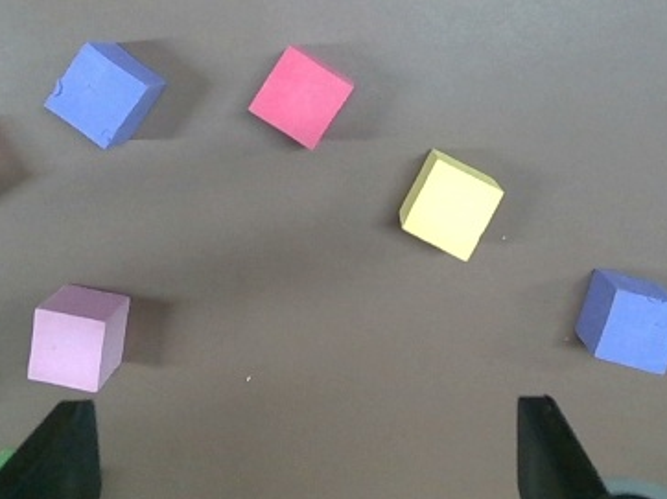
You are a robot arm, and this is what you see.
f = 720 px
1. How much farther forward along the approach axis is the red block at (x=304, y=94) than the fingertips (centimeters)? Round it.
I'd say 39 cm.
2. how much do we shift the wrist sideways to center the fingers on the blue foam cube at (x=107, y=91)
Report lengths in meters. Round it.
Best guess: 0.18 m left.
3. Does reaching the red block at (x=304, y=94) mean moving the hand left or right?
Left.
